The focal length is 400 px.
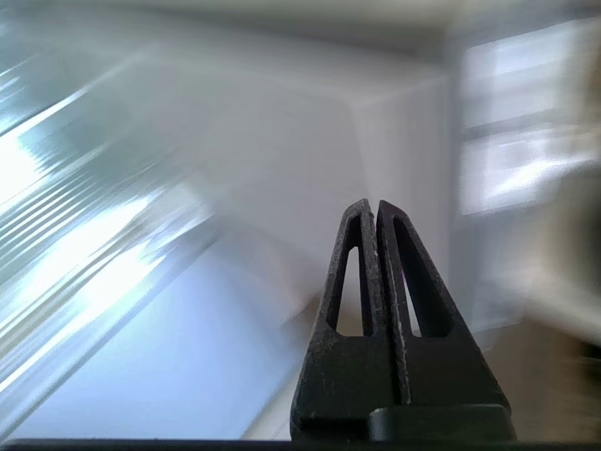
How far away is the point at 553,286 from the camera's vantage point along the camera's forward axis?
1.385 ft

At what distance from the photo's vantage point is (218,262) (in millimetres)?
858

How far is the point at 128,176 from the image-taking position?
2.385 ft

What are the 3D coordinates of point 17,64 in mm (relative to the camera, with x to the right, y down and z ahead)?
(-377, -216, 577)

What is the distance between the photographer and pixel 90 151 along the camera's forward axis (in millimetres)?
679

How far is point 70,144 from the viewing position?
25.80 inches

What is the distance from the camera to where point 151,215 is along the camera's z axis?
30.36 inches

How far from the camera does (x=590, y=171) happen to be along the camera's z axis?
1.668 ft

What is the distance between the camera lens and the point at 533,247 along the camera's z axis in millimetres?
452

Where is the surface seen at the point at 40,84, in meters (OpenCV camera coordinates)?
(-0.363, -0.198, 0.600)

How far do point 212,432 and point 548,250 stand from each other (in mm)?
919

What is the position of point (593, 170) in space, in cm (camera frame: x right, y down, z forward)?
(39.6, -7.5, 50.9)

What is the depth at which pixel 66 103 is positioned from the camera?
2.076 ft
